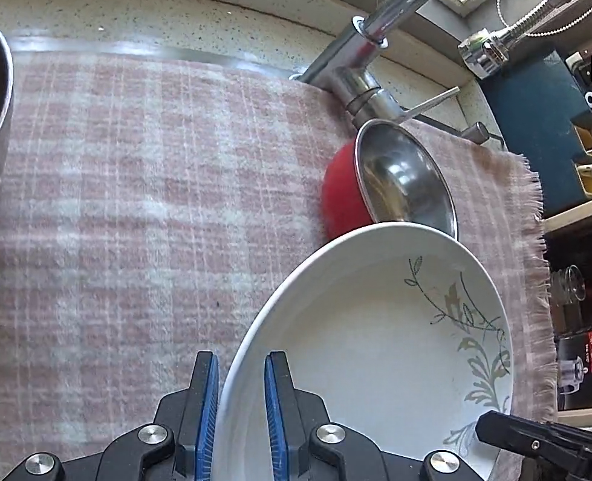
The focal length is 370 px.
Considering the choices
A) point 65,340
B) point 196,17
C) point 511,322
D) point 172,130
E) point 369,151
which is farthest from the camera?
point 511,322

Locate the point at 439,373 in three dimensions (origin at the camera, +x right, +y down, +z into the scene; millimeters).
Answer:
(83, 72, 188)

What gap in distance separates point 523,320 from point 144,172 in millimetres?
470

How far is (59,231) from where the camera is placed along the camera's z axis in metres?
0.17

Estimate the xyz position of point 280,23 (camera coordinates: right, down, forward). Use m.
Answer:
(-0.010, -0.251, 0.377)

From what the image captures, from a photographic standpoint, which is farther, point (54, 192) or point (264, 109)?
point (264, 109)

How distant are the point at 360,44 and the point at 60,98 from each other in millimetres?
223

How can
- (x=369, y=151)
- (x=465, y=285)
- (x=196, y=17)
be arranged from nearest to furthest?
1. (x=465, y=285)
2. (x=369, y=151)
3. (x=196, y=17)

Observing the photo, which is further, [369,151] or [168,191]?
[369,151]

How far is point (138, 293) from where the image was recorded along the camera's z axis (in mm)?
179

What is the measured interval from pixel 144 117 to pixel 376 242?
0.16m

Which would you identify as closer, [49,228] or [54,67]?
[49,228]

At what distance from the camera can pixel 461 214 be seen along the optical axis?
0.38m

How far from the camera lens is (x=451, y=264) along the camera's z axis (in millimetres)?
185

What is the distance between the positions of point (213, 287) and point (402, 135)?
0.18 meters

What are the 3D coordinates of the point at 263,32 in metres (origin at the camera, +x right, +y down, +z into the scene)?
(-0.028, -0.224, 0.355)

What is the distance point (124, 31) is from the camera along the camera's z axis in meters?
0.27

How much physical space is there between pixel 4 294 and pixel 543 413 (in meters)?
0.61

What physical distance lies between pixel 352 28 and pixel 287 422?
11.05 inches

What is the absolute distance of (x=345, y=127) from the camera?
316 millimetres

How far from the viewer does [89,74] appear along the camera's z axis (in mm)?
204

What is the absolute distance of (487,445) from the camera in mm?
174

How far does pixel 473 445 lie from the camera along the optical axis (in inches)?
6.94
